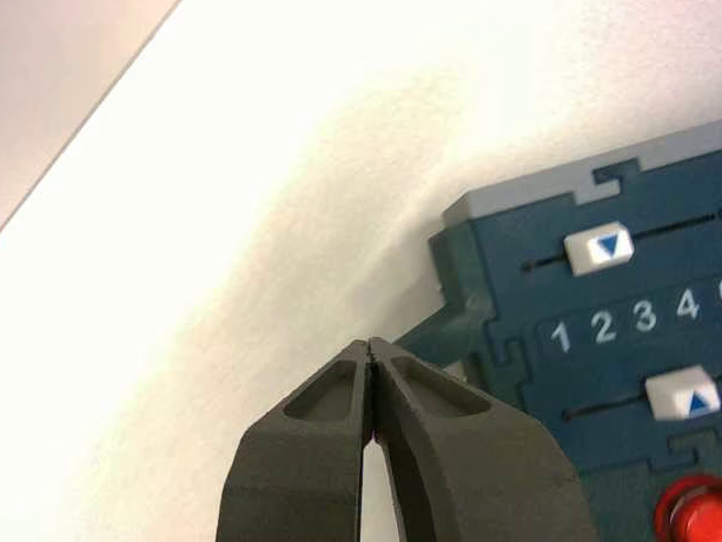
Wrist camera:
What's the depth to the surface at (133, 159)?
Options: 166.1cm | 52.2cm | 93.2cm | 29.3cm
29.3cm
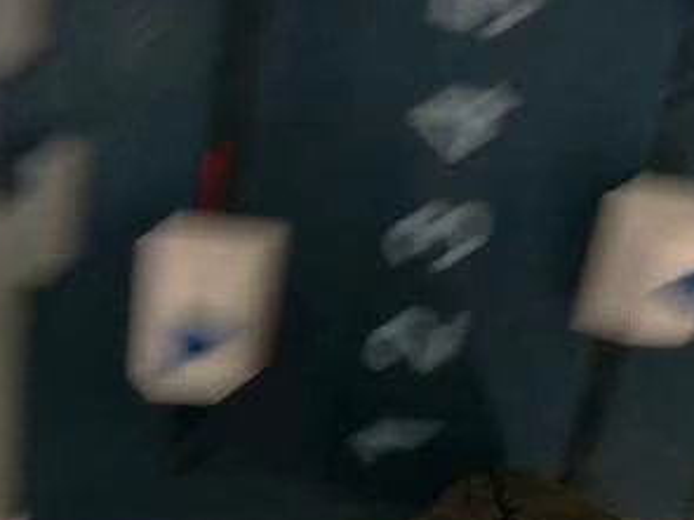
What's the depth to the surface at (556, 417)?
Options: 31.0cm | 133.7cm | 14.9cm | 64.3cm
14.9cm
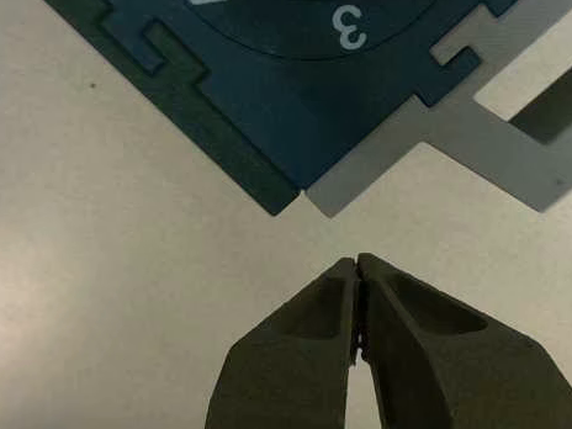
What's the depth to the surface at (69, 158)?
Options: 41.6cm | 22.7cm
22.7cm
